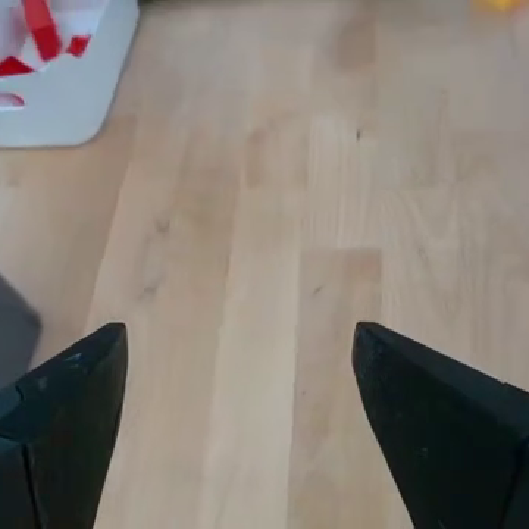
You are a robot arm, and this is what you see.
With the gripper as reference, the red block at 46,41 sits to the left.
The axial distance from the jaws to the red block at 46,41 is 39.7 cm.
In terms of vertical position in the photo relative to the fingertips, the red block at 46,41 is further up.
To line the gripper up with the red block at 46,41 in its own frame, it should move 15.2 cm to the left and 10.5 cm up.
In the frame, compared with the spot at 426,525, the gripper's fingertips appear higher.
